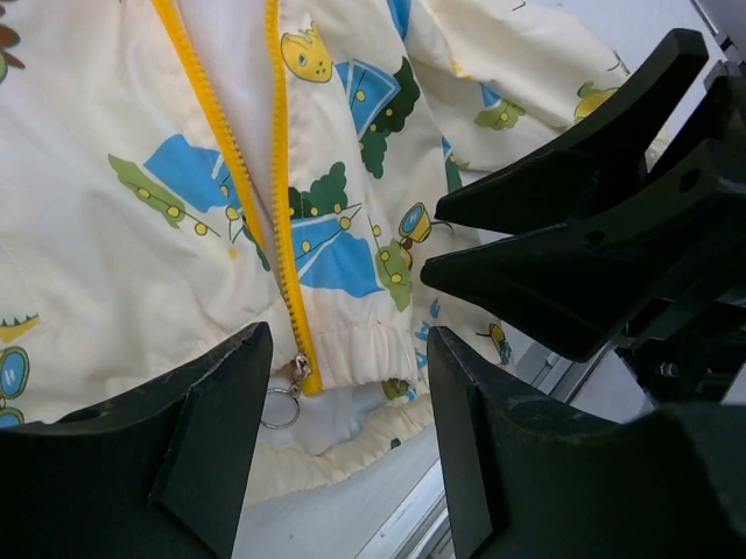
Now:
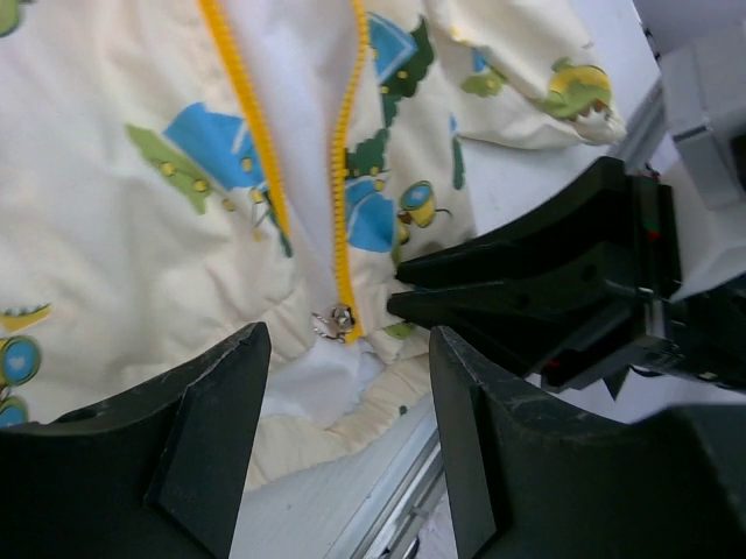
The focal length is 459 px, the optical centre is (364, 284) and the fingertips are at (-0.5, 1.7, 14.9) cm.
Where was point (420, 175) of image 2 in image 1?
[415, 199]
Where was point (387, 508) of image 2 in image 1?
[399, 552]
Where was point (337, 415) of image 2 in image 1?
[333, 440]
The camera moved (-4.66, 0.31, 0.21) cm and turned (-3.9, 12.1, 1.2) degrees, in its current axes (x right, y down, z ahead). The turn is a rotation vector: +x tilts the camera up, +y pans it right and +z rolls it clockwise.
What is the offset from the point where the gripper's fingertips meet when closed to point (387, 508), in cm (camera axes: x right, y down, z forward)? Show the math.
Same point in image 1: (399, 552)
Lens distortion: small
Corrected for the turn = (399, 552) rotated by (3.9, -12.1, -1.2) degrees = (307, 513)
Parallax in x = 307 - 387 = -80 px
Pixels from centre = 307 - 364 = -57 px
Depth = (focal length · move right - pixels from centre · move ahead) / parallax = (459 · (-4.66) - (-57) · 0.21) / (-80) = (-2138.94 - (-11.97)) / (-80) = -2126.97 / (-80) = 26.6 cm
Right of the camera = (x - centre x) · depth / focal length = (387 - 364) · 26.6 / 459 = 1.3 cm
Down from the camera = (y - centre y) · depth / focal length = (508 - 284) · 26.6 / 459 = 13.0 cm
Offset = (right, down, depth) - fingertips = (1.3, 13.0, 26.6) - (-0.5, 1.7, 14.9) = (1.8, 11.3, 11.7) cm
Would the fingertips close on that exact spot? no
